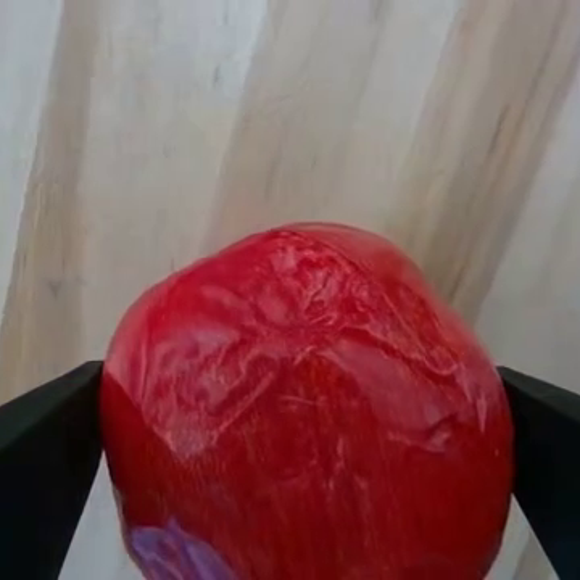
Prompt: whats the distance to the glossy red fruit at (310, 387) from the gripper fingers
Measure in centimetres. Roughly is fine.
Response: about 4 centimetres

